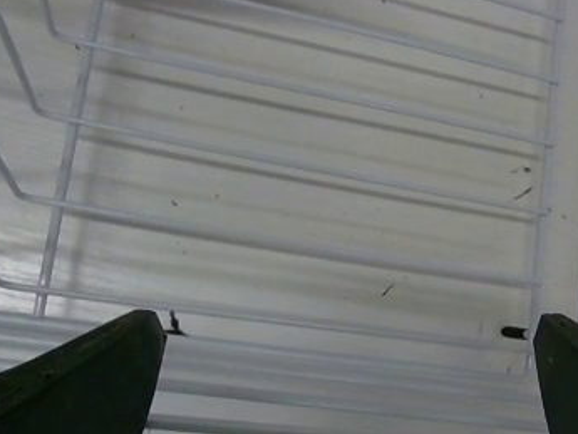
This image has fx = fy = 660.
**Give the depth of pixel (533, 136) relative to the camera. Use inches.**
about 11.8 in

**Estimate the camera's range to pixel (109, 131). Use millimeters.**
about 274 mm

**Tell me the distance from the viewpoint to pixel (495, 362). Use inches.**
about 11.2 in

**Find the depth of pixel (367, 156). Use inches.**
about 11.4 in

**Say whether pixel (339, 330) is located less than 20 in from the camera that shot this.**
yes

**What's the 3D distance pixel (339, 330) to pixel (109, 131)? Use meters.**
about 0.123 m

